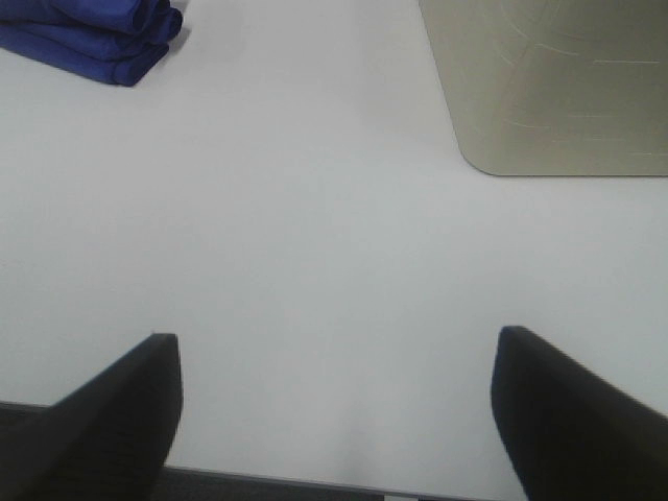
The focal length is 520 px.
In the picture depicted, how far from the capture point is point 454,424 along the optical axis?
0.31 m

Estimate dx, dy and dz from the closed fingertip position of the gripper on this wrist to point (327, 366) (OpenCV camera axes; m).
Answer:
(-0.005, 0.052, 0.202)

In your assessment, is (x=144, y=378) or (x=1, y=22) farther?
(x=1, y=22)

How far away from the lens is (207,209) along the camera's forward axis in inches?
14.92

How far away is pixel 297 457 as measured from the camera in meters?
0.29

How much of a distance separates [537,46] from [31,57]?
39.8 cm

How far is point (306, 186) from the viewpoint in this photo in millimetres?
394

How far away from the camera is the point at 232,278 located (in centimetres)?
35.0

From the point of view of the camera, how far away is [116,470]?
8.8cm

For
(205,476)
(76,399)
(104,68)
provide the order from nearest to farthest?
1. (76,399)
2. (205,476)
3. (104,68)

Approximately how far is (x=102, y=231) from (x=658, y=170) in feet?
1.35

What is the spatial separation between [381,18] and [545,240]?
272mm

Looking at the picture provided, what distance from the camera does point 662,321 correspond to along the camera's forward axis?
13.74 inches

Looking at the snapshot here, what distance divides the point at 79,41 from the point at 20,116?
2.97 inches

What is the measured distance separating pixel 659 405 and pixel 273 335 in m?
0.24

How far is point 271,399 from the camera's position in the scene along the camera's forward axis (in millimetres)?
310

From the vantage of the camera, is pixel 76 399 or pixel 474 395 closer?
pixel 76 399

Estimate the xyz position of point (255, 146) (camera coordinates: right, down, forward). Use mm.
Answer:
(-62, -68, 411)

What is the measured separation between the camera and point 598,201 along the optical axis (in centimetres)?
40.1

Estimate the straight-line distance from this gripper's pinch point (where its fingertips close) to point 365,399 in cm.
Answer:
20.6

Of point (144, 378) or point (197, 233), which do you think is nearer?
point (144, 378)

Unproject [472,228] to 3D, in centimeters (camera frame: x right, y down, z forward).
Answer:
(10.1, -0.3, 38.2)

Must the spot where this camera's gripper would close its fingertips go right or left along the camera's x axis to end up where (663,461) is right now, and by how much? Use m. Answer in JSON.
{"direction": "right", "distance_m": 0.042}

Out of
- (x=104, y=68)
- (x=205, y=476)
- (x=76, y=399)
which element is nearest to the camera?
(x=76, y=399)

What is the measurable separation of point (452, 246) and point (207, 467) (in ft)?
0.69

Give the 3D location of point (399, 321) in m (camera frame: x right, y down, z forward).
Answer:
(0.042, 0.058, 0.341)

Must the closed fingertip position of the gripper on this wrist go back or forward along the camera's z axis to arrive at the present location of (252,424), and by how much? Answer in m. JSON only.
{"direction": "forward", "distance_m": 0.182}
